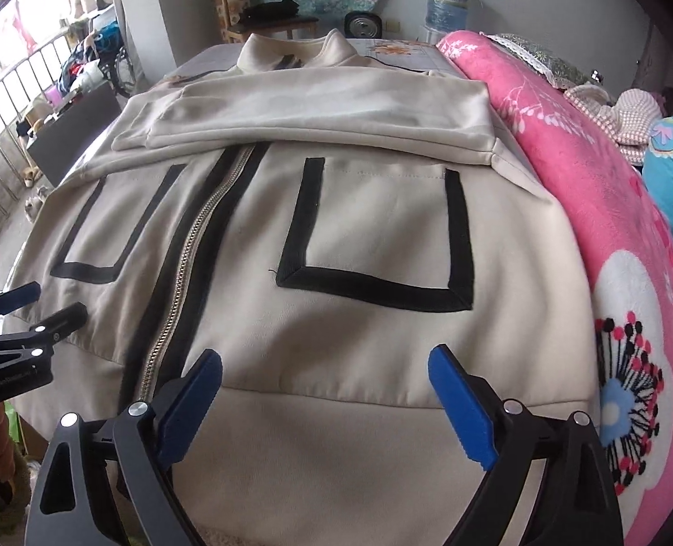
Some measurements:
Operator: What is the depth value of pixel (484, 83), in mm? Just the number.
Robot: 271
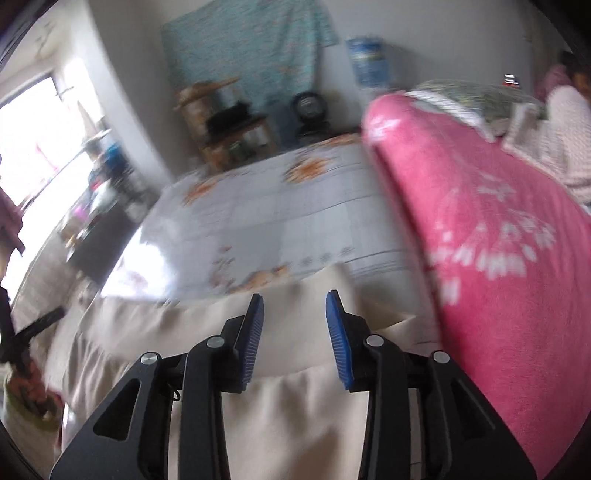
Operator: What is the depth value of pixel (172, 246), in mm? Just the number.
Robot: 379
